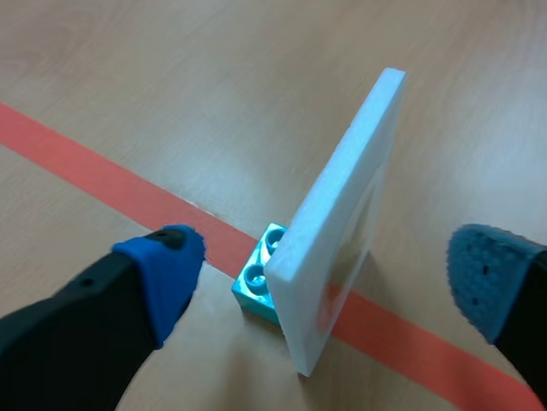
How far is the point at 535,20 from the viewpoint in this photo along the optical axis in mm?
232

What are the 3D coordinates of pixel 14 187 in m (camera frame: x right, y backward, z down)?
(-0.120, -0.188, -0.008)

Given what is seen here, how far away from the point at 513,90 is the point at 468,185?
70 mm

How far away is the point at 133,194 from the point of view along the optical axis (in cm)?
18.2

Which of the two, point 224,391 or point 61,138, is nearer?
point 224,391

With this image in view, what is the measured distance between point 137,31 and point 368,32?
13.6cm

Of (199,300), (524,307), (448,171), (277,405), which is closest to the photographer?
(524,307)

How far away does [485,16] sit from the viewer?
0.772 feet

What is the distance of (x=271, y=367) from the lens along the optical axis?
0.460ft

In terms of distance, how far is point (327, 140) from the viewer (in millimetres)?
192

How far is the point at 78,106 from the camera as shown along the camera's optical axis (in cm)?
21.2

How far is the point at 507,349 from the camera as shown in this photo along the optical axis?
0.09m

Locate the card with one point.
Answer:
(336, 217)

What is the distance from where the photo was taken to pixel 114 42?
23.7 cm

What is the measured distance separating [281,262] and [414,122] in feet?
0.49

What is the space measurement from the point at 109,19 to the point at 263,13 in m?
0.09

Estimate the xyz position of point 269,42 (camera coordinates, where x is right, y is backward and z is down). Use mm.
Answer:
(-2, -231, -93)

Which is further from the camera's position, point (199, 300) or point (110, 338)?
point (199, 300)
